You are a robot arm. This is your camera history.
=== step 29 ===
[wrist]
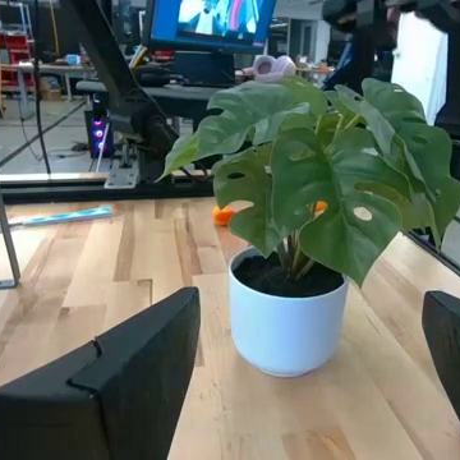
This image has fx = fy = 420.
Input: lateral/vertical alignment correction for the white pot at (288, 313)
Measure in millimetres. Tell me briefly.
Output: Jog 2 millimeters to the left and 96 millimeters down.
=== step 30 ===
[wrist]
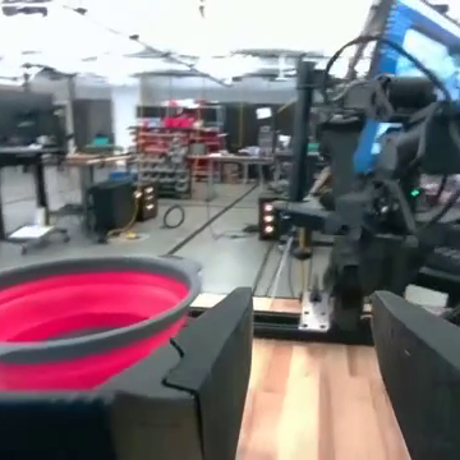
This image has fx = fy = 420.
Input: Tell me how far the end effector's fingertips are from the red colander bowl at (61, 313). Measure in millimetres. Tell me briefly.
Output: Distance is 375 millimeters.
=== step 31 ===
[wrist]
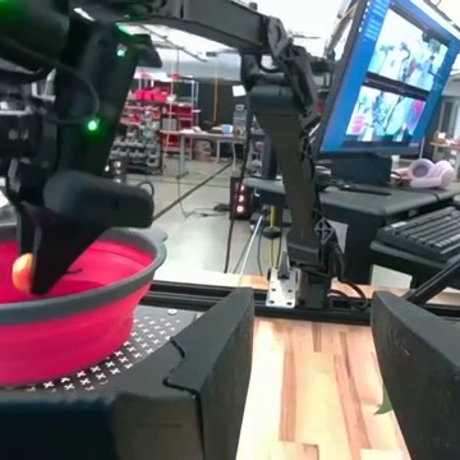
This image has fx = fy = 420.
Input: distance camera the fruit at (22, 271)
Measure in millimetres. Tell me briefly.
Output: Close to 319 millimeters.
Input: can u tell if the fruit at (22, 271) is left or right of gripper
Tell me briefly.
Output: Should be left.
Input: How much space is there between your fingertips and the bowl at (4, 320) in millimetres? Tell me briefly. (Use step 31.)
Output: 219 millimeters from the fingertips.
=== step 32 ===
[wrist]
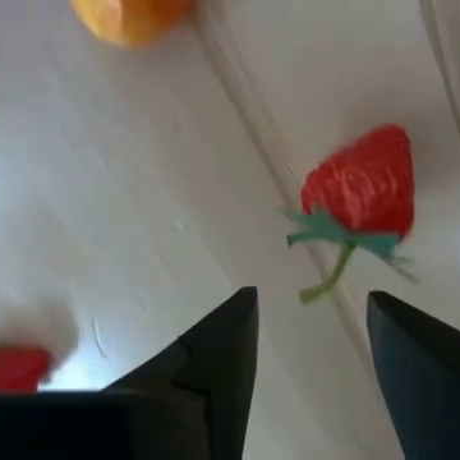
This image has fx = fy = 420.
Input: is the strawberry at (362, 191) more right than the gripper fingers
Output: yes
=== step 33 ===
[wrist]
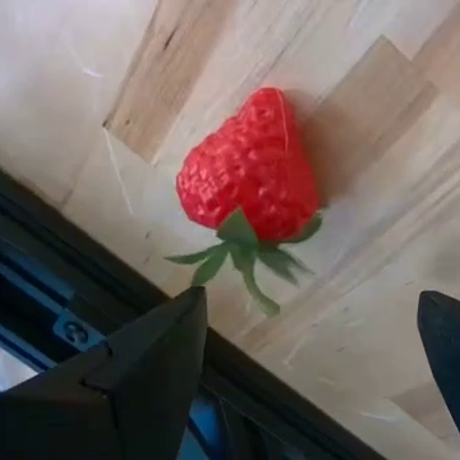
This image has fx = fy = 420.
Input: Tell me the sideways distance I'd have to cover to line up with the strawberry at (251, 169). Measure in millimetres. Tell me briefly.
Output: It comes to 15 millimeters to the left.
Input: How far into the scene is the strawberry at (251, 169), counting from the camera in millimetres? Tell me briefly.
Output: Estimated at 88 millimeters.
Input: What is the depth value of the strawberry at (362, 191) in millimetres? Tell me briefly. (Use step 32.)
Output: The depth is 103 millimeters.
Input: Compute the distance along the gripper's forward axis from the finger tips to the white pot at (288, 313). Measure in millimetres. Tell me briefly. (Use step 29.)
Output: 158 millimeters along the approach axis.
